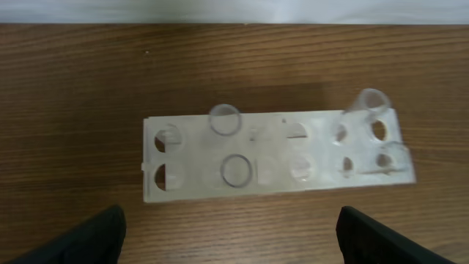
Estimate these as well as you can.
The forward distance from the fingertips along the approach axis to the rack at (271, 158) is 7 cm.
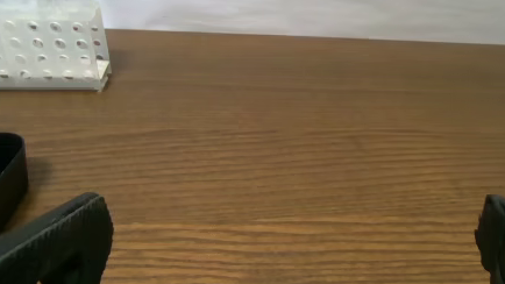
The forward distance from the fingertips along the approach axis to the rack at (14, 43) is 31 cm.
